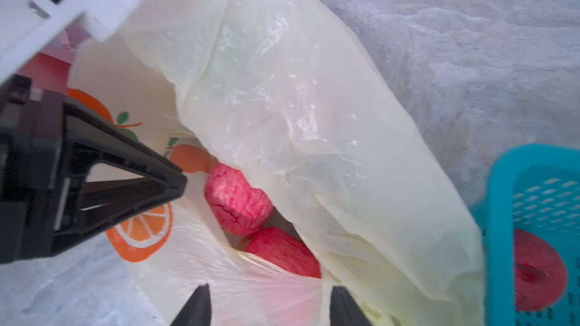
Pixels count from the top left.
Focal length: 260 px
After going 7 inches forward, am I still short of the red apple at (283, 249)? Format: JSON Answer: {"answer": false}
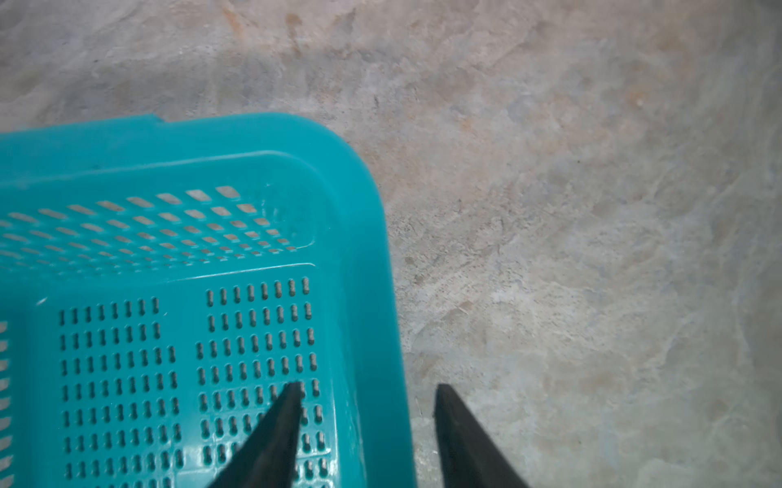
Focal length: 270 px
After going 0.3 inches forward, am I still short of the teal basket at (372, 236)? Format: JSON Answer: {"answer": true}
